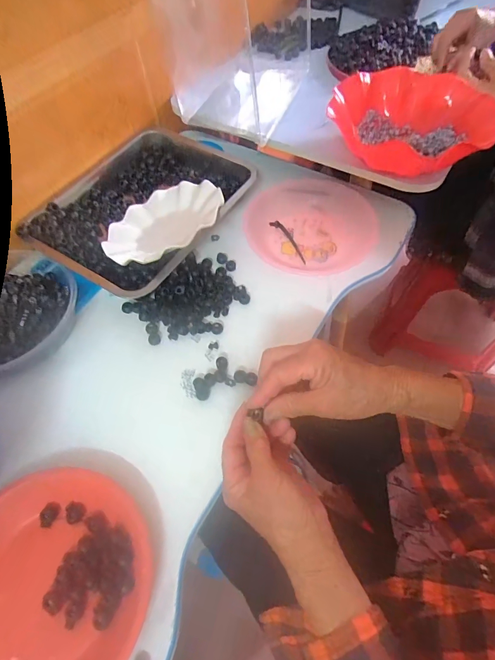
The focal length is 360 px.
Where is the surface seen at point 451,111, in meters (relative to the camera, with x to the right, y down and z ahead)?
(0.305, -0.326, 0.539)

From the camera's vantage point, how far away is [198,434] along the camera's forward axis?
419mm

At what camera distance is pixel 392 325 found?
1037 millimetres

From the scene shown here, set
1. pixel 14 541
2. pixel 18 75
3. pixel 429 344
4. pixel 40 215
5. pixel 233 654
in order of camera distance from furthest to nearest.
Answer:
pixel 429 344 > pixel 233 654 > pixel 40 215 > pixel 18 75 > pixel 14 541

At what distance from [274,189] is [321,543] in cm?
50.6

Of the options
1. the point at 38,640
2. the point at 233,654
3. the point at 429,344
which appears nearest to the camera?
the point at 38,640

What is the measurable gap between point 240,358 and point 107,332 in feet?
0.586

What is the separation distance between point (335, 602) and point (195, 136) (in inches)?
28.32

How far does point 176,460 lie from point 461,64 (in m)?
0.769

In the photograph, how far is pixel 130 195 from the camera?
0.608m

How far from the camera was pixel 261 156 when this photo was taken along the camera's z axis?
66.8 cm

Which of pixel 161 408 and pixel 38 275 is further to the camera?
pixel 38 275

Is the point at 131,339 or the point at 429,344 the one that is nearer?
the point at 131,339

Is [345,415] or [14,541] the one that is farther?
[14,541]

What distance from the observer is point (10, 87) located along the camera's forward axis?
0.459m

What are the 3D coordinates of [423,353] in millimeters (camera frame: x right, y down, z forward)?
(509, 67, 1040)

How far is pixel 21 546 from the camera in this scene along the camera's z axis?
35.8cm

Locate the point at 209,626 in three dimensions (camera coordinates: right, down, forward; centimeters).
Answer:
(-8.3, 64.9, 79.0)

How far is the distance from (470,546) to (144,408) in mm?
352

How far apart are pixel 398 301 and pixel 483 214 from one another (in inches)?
13.67

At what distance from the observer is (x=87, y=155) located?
1.884 ft

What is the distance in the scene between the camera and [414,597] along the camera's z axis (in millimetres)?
323

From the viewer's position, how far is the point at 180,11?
0.547m
